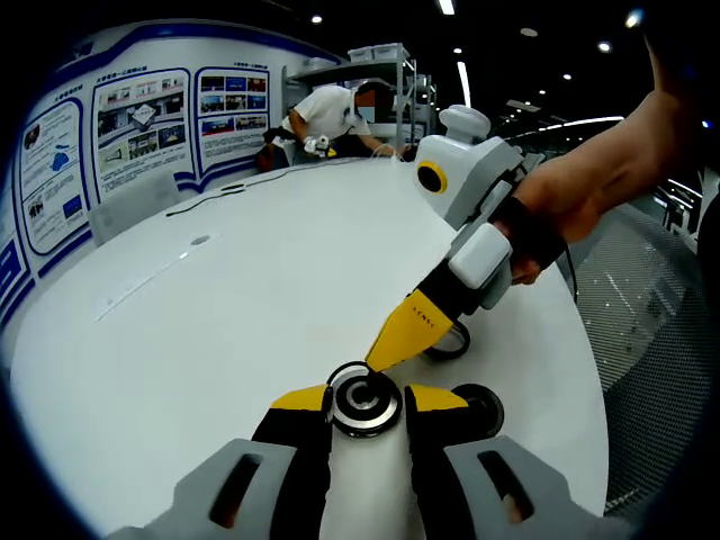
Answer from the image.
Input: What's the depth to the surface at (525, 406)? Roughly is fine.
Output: Roughly 12 centimeters.
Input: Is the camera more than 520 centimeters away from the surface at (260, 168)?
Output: no
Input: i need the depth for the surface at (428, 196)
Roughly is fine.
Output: Depth: 18 centimeters.
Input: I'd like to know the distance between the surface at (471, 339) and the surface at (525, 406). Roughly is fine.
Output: My estimate is 8 centimeters.
